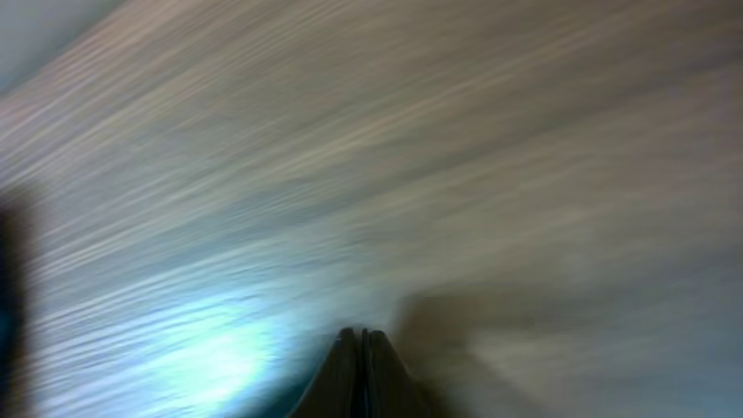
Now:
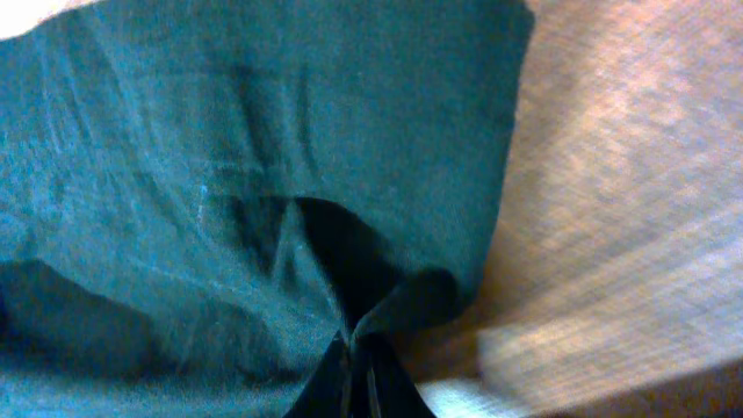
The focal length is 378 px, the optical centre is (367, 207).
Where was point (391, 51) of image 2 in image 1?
out of view
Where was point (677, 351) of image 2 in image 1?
out of view
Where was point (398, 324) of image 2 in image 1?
moved
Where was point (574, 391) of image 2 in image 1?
out of view
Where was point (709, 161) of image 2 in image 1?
out of view
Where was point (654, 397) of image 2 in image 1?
out of view
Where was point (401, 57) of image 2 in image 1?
out of view
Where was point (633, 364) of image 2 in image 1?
out of view
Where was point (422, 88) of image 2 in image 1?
out of view
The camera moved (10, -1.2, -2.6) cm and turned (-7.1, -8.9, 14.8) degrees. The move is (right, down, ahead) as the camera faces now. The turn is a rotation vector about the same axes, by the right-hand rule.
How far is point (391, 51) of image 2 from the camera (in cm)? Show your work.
Match in image 1: out of view, so can't triangulate
Depth ≈ 8.5 cm
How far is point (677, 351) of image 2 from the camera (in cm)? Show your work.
Match in image 1: out of view, so can't triangulate
Depth ≈ 6.9 cm
